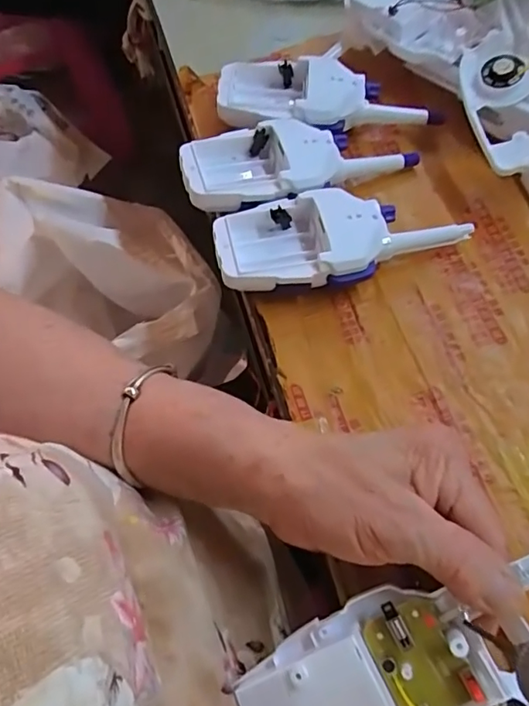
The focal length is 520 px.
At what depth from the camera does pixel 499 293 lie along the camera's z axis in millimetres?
342

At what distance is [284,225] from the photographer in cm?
34.9

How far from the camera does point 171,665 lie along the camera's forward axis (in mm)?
207

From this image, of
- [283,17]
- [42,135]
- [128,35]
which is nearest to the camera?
[283,17]

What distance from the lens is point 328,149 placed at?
36.6cm

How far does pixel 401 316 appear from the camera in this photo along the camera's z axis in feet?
1.113

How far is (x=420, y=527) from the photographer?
199mm

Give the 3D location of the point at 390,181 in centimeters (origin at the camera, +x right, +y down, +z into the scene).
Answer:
(9.4, -12.8, 39.2)

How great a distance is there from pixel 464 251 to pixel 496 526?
0.204 meters

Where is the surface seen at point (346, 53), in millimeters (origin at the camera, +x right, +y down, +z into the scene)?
(68, -251, 438)

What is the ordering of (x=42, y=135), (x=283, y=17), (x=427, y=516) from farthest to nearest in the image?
(x=42, y=135), (x=283, y=17), (x=427, y=516)

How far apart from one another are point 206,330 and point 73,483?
0.325 metres

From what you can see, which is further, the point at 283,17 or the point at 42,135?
the point at 42,135

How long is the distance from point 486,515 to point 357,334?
14.5cm

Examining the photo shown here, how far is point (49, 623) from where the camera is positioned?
0.477 feet

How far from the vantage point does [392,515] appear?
0.200m

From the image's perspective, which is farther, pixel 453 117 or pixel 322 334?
pixel 453 117

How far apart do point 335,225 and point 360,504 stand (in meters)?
0.185

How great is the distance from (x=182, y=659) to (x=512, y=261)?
307 millimetres

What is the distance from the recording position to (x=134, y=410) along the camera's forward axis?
251 millimetres

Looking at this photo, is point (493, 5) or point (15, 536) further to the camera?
point (493, 5)

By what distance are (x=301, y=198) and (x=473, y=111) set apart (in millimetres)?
141

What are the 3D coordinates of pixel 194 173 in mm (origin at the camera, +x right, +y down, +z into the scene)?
(-47, -121, 351)
